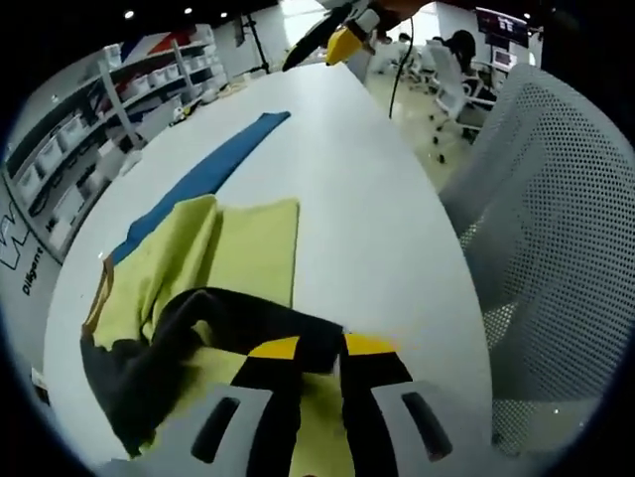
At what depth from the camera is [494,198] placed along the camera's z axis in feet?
0.42

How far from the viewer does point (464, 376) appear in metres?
0.09

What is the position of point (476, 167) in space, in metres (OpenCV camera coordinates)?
(0.133, -0.060, 0.138)

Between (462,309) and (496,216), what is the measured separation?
0.08 m

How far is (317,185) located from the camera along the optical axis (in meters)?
0.22

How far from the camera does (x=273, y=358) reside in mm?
82

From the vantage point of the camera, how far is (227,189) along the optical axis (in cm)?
25.0

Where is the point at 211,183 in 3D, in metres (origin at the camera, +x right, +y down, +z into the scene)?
(-0.156, -0.077, 0.264)

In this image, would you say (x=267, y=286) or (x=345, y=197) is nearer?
(x=267, y=286)

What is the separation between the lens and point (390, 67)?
3.33 m

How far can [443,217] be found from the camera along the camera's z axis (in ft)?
0.54

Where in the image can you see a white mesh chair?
[556, 229]

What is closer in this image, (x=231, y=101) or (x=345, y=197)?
(x=345, y=197)

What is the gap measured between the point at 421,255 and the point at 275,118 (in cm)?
39.5

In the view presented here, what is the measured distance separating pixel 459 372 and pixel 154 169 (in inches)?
27.33

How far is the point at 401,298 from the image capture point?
130 mm

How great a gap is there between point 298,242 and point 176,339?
4.73 inches

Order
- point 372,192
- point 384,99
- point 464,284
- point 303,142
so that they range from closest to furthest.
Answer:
point 464,284
point 372,192
point 303,142
point 384,99
